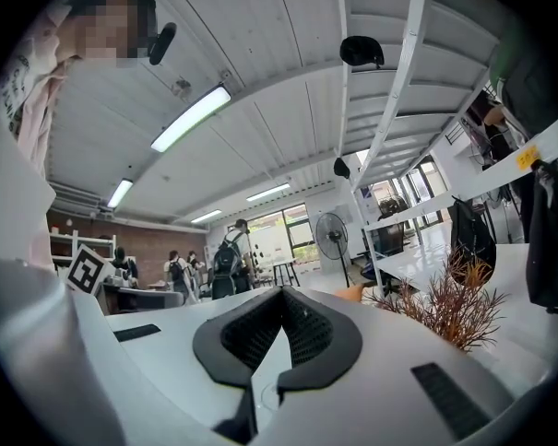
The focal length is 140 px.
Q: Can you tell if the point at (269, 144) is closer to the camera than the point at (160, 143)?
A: No.
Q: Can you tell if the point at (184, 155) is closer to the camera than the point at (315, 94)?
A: No.
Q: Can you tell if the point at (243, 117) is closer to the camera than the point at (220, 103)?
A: No.
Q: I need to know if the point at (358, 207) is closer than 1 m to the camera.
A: No.
